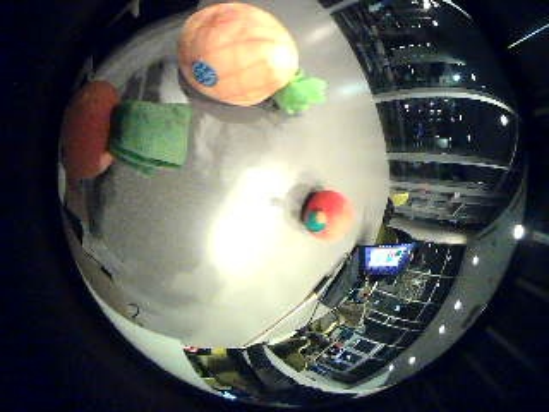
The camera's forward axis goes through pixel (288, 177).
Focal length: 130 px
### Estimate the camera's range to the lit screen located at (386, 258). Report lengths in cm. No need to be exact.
Looks like 39cm.

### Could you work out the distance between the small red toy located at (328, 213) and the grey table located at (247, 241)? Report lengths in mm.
That's roughly 106mm.

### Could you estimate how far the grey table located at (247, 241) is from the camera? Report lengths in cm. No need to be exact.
It's about 14cm away.

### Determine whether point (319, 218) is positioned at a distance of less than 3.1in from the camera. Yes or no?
no

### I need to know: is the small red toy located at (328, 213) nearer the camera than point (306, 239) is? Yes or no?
yes

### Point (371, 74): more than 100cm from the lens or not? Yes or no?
yes

